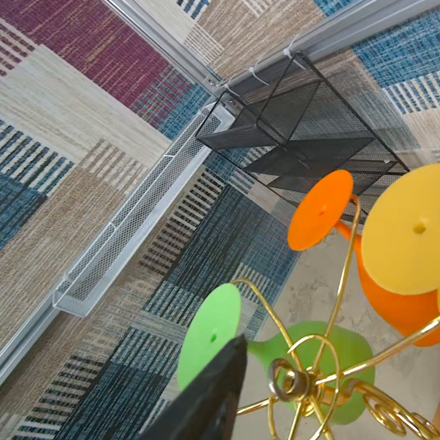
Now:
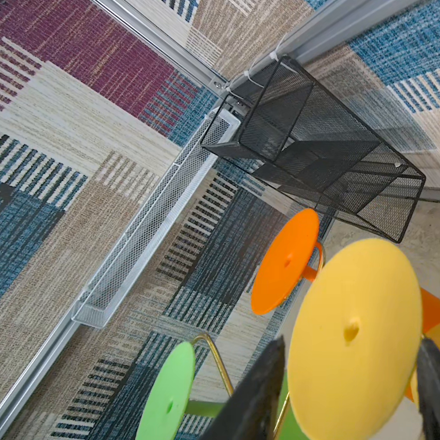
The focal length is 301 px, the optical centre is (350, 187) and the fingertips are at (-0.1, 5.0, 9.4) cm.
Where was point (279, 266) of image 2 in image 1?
[313, 215]
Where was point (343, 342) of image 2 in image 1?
[413, 234]
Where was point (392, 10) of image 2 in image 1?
[396, 20]
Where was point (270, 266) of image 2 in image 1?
[305, 216]
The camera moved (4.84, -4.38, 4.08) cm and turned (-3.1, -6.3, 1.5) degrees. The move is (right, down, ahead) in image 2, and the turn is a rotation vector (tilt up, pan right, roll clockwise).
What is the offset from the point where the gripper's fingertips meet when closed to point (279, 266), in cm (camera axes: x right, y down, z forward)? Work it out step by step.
Same point in image 1: (313, 215)
Lens distortion: small
Without the rotation = (313, 215) rotated by (3.1, 6.3, -1.5) degrees = (347, 199)
Parallax in x = 347 - 279 = 68 px
Pixels from centre = 347 - 350 = -3 px
Depth = (focal length * move right - pixels from centre * move ahead) / parallax = (301 * 4.84 - (-3) * 4.08) / 68 = (1456.84 - (-12.24)) / 68 = 1469.08 / 68 = 21.6 cm
Right of the camera ~ -5.1 cm
Down from the camera ~ 5.4 cm
Offset = (right, down, depth) - fingertips = (-5.1, 5.4, 21.6) - (-0.1, 5.0, 9.4) = (-5.0, 0.4, 12.2) cm
Between the fingers? no
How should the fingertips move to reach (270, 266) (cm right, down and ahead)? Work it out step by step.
Same point in image 1: (305, 216)
Lens distortion: small
Without the rotation = (305, 216) rotated by (3.1, 6.3, -1.5) degrees = (339, 200)
Parallax in x = 339 - 270 = 69 px
Pixels from centre = 339 - 350 = -11 px
Depth = (focal length * move right - pixels from centre * move ahead) / parallax = (301 * 4.84 - (-11) * 4.08) / 69 = (1456.84 - (-44.88)) / 69 = 1501.72 / 69 = 21.8 cm
Right of the camera ~ -5.7 cm
Down from the camera ~ 5.4 cm
Offset = (right, down, depth) - fingertips = (-5.7, 5.4, 21.8) - (-0.1, 5.0, 9.4) = (-5.6, 0.4, 12.4) cm
Between the fingers? no
